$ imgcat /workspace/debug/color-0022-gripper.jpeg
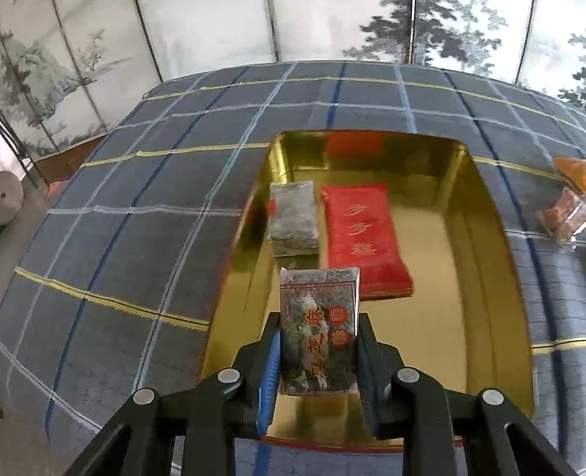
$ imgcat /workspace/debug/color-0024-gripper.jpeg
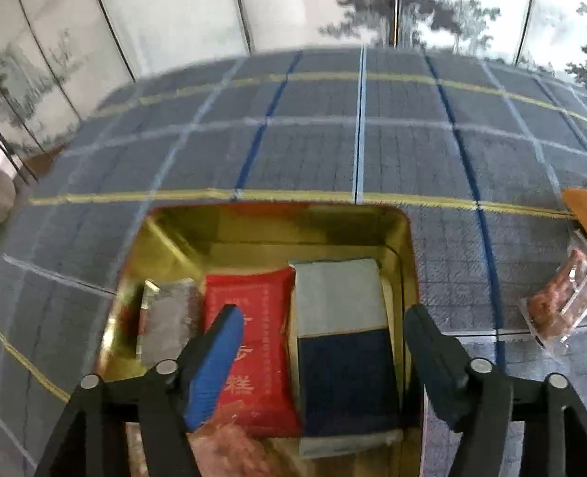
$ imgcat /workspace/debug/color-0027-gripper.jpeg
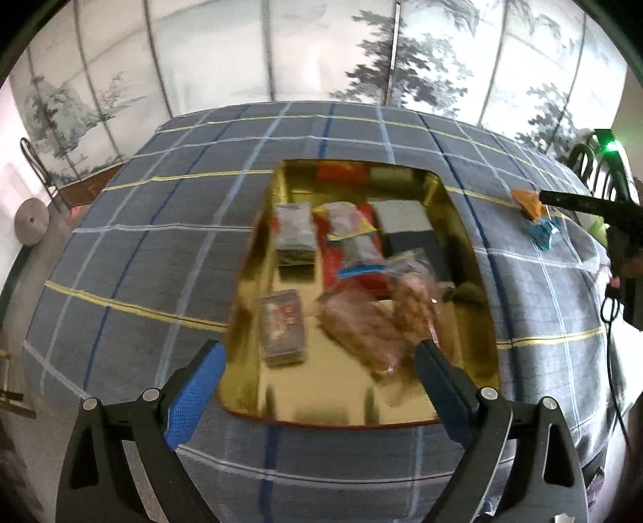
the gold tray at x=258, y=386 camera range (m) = 0.167
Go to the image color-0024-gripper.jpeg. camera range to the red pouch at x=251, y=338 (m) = 0.165
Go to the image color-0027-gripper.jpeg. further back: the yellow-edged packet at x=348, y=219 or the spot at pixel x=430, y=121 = spot at pixel x=430, y=121
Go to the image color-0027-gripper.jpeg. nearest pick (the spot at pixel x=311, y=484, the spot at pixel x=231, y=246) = spot at pixel x=311, y=484
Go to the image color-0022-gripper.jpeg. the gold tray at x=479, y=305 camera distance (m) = 0.174
